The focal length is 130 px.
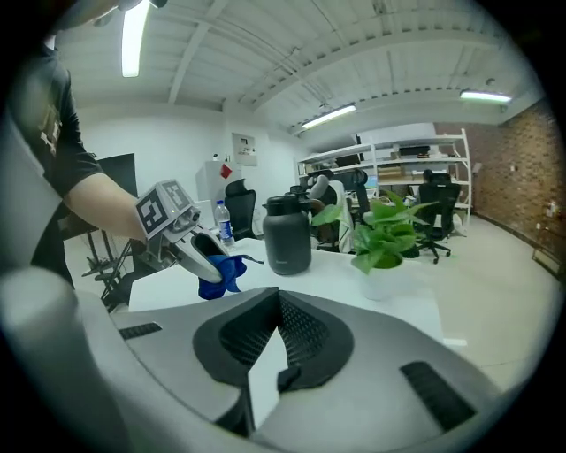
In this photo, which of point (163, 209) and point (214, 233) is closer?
point (163, 209)

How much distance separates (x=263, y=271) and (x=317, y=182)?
3.793 feet

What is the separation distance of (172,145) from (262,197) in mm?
1752

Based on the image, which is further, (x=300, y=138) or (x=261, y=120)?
(x=300, y=138)

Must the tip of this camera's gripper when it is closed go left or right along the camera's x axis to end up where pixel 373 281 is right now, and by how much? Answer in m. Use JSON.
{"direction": "right", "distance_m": 0.173}

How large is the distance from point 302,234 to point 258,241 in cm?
38.7

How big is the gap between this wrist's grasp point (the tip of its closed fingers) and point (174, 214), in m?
0.173

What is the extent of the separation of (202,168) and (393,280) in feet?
6.210

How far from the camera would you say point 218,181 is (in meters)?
1.555

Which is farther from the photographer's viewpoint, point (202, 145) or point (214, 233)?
point (202, 145)

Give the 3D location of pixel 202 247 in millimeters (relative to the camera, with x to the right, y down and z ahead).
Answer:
(-162, 52, 246)

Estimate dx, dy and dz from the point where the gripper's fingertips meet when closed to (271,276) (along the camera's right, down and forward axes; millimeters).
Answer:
(-20, 103, 258)

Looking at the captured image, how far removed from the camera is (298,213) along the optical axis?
1.125ft

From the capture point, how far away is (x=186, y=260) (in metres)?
0.182

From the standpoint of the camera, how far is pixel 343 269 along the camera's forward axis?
0.343 meters

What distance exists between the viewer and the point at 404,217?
15.9 cm

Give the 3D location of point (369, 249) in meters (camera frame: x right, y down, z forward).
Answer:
(0.161, 0.050, 0.217)

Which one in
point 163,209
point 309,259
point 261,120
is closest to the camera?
point 163,209

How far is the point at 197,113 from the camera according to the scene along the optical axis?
161.4cm

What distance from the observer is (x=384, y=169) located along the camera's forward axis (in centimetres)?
213.8

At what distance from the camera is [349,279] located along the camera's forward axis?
29.6 centimetres

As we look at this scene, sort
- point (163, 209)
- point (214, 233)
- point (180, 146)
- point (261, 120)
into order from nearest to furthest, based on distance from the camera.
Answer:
point (163, 209), point (214, 233), point (180, 146), point (261, 120)

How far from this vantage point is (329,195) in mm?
1404

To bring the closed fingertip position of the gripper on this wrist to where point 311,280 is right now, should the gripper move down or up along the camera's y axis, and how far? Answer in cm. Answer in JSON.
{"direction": "down", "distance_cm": 9.7}

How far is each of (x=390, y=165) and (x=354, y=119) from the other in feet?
5.598

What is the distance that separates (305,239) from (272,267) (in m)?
0.126

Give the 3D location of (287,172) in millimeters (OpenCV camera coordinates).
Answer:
(162, -1249, 3270)
